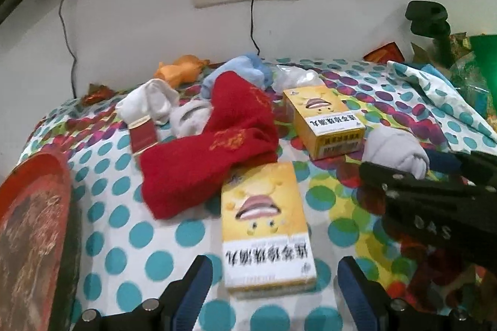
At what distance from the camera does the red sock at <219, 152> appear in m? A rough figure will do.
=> roughly 0.14 m
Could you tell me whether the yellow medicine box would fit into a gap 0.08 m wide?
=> yes
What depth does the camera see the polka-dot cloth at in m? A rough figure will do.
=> roughly 0.16 m
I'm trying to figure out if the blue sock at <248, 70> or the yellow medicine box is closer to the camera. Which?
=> the yellow medicine box
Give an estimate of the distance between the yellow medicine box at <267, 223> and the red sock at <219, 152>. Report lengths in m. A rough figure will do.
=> roughly 0.05 m
